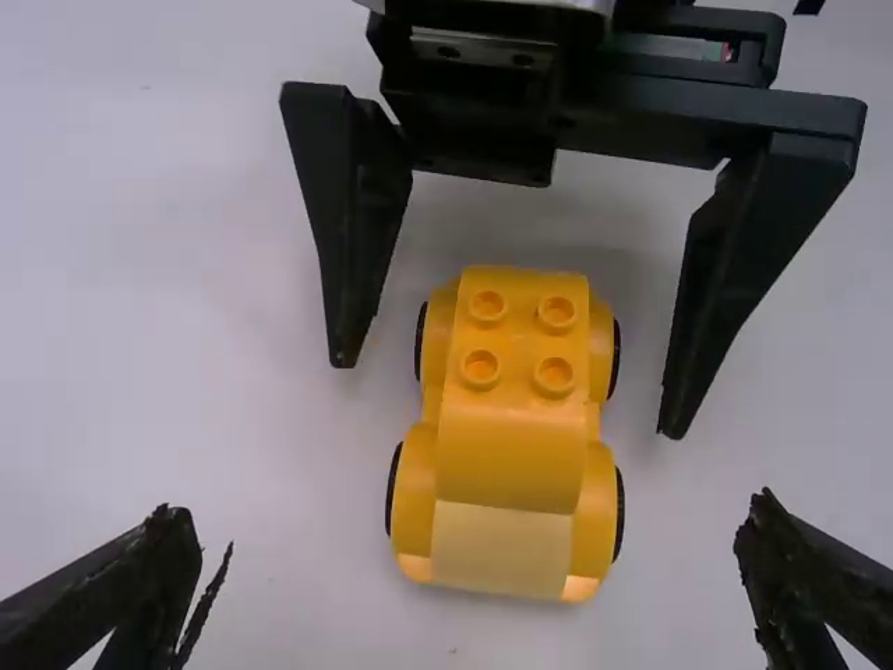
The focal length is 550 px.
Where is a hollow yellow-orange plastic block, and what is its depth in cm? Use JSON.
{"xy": [507, 499], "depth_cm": 12.2}
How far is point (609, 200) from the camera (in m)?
0.23
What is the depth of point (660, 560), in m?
0.15
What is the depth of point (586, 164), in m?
0.24
